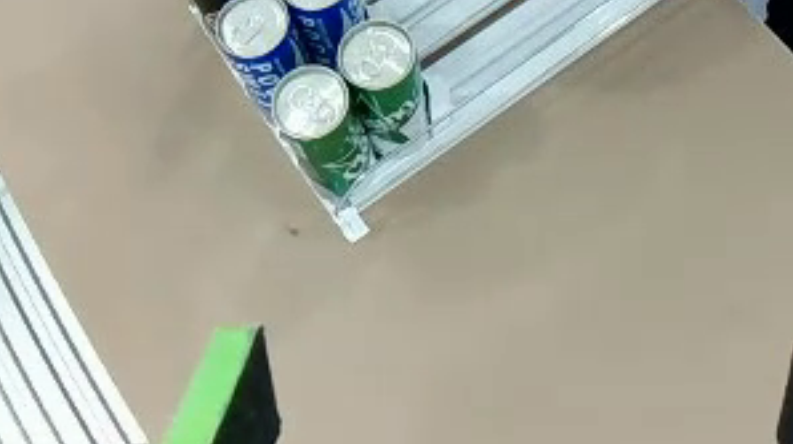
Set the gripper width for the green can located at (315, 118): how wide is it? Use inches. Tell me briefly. Looks like 1.8 inches.
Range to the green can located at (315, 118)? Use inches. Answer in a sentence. I'd say 23.8 inches.
